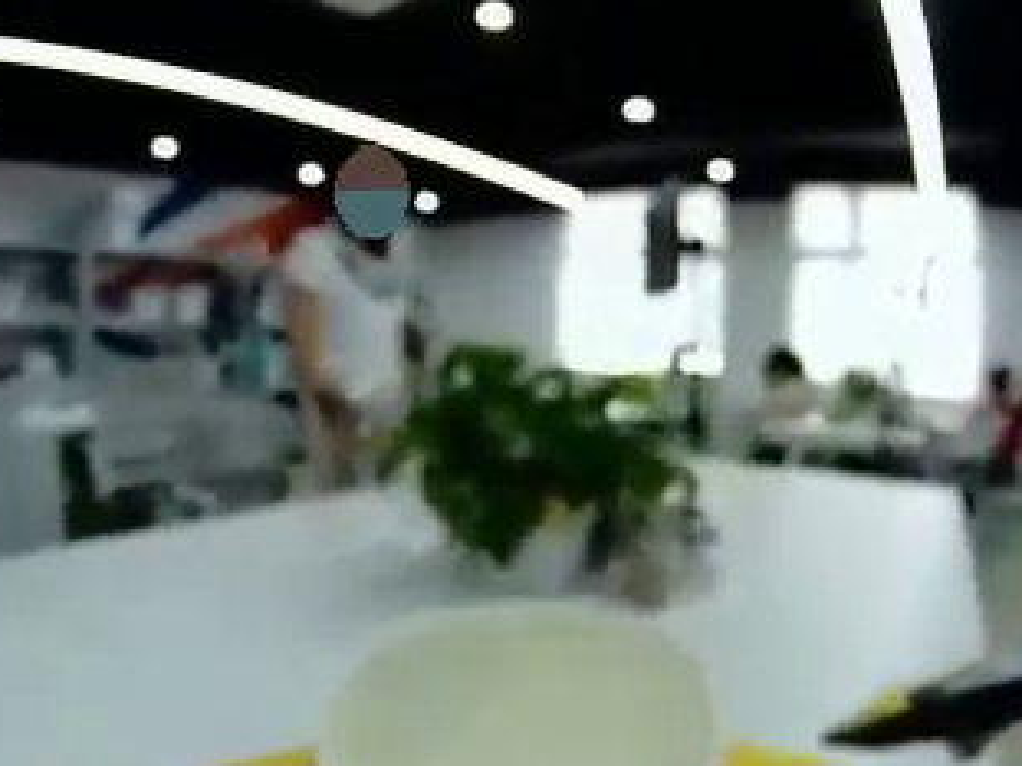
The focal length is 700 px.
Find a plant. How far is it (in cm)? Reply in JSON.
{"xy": [507, 438], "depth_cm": 75.8}
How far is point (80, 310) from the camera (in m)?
4.56
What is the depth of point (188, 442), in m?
2.78
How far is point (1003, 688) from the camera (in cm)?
26.6
